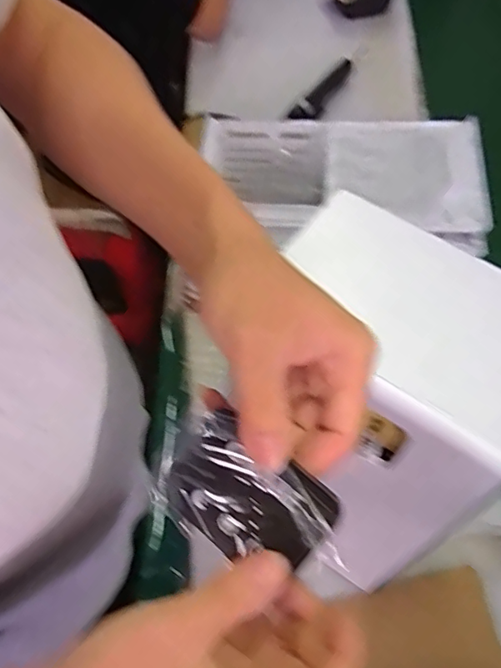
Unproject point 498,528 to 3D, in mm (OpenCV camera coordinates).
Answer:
(302, 238, 621)

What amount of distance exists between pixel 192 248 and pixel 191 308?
0.50 metres

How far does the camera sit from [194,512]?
261 millimetres

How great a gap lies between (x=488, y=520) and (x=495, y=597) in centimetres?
9.4

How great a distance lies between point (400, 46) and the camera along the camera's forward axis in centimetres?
130.4

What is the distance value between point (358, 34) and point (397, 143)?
0.61 metres

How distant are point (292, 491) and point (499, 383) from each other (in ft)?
0.85

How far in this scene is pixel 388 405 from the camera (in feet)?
1.08

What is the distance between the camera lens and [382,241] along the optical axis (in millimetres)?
440

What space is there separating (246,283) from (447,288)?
8.95 inches

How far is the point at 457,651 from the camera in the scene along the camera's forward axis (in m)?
0.53

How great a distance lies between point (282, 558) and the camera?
0.729ft

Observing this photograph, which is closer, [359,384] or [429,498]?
[359,384]

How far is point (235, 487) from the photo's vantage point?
0.26m

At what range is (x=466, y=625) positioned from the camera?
1.788ft

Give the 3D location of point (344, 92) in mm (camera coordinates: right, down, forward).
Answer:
(166, -405, 1116)

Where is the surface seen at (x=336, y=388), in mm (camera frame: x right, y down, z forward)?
(41, 29, 258)

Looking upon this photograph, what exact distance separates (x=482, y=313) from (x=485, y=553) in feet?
1.12

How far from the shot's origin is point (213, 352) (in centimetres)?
76.1
